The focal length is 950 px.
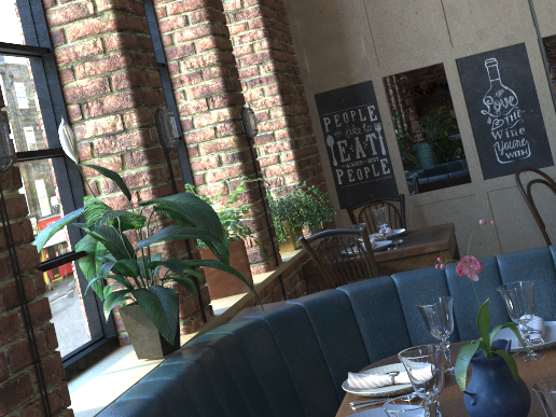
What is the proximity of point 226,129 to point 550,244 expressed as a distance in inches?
89.5

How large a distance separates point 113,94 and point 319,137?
323 cm

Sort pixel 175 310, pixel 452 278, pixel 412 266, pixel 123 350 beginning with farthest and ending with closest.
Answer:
1. pixel 412 266
2. pixel 452 278
3. pixel 123 350
4. pixel 175 310

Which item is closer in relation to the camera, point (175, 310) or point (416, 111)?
point (175, 310)

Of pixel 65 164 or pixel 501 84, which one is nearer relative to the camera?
pixel 65 164

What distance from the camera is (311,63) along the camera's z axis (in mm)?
6179

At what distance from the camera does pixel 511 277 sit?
3250 mm

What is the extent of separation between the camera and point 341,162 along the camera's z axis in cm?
621

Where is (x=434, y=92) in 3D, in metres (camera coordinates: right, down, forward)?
(0.97, -0.73, 6.05)

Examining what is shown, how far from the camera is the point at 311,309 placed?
3.25m

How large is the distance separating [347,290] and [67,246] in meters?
0.98

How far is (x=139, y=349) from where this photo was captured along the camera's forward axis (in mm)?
2801

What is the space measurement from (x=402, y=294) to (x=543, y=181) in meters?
2.76

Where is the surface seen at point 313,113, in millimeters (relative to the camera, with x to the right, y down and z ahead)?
(222, -617, 6203)

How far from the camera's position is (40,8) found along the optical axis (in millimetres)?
3083

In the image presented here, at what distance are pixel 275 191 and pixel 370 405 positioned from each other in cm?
310

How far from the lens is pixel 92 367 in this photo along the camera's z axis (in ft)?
9.46

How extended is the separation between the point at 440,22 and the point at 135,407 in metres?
4.29

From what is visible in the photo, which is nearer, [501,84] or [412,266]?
[412,266]

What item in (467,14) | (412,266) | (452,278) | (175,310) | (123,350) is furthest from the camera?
(467,14)

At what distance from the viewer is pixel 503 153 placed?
19.7 feet

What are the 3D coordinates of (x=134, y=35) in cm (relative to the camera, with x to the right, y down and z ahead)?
(-49, -59, 318)

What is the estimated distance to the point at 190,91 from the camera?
14.0ft
